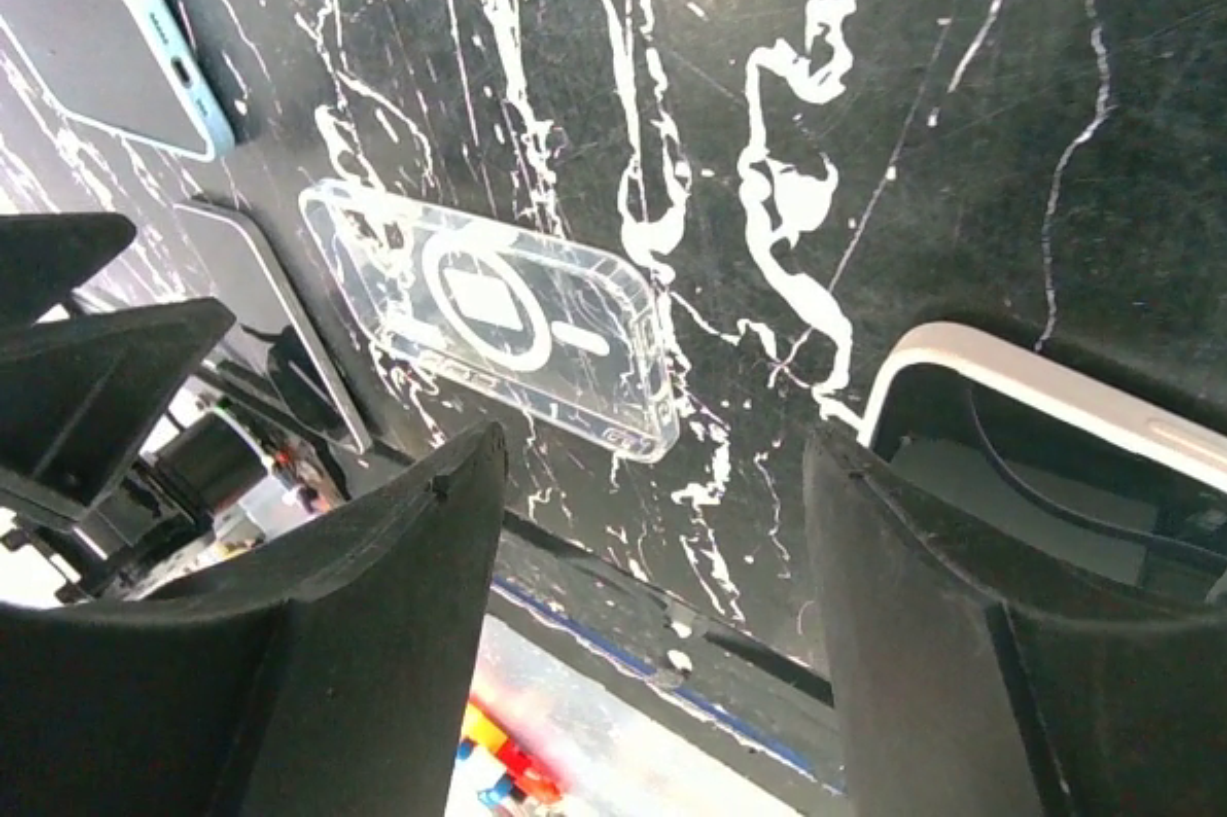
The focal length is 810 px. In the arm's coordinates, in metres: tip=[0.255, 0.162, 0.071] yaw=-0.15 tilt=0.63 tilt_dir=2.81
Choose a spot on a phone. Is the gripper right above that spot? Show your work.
Phone: at (89, 23)
Spot straight below the gripper: (803, 276)
Error right in the image: about -0.298 m
Error up in the image: about -0.007 m, after correcting for the viewing angle (in raw pixels, the point is above the landing spot)
Image right, in the arm's axes = (cos(yaw), sin(yaw)) = (cos(-0.15), sin(-0.15)) = (0.989, -0.149)
Image up, in the arm's axes = (-sin(yaw), cos(yaw)) = (0.149, 0.989)
Move = error right * image right + error up * image up = -0.298 * (0.989, -0.149) + (-0.007) * (0.149, 0.989) = (-0.296, 0.037) m
Goal = tip + move = (0.255, 0.162) + (-0.296, 0.037) = (-0.041, 0.199) m
Length of the move = sqrt((-0.296)^2 + 0.037^2) = 0.298 m
Lined up (within 0.02 m)? 0.298 >= 0.02, so no
